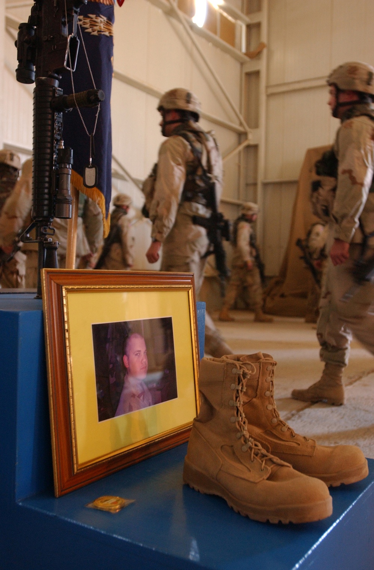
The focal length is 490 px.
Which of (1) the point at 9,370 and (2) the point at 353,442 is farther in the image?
(2) the point at 353,442

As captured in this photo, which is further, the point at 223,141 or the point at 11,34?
the point at 223,141

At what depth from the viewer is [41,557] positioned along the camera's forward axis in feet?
2.68

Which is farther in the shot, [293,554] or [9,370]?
[9,370]

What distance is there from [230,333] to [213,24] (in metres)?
6.56

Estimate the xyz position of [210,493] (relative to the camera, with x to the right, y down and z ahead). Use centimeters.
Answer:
(4, 38, 89)

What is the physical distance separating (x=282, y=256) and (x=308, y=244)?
2.41 metres

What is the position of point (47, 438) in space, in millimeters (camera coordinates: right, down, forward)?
(-251, 275, 882)

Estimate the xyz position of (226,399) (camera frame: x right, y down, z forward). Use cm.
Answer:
(7, 21, 89)

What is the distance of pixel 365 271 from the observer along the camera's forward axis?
6.71ft

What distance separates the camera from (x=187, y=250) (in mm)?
2791

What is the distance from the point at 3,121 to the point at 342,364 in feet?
15.1

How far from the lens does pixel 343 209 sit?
2062 mm

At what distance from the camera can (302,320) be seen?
7578 mm

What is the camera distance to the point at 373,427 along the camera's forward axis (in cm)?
190

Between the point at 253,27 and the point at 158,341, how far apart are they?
10.3 meters

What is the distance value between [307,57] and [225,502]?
9.83m

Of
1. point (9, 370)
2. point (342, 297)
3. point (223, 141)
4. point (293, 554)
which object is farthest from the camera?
point (223, 141)

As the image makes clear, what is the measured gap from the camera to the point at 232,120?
9609mm

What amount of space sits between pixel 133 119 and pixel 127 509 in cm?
711

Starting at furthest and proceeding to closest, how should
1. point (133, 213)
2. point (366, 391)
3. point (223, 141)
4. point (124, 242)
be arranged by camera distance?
point (223, 141) > point (133, 213) > point (124, 242) > point (366, 391)

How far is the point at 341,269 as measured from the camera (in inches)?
83.9

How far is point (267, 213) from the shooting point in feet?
31.9
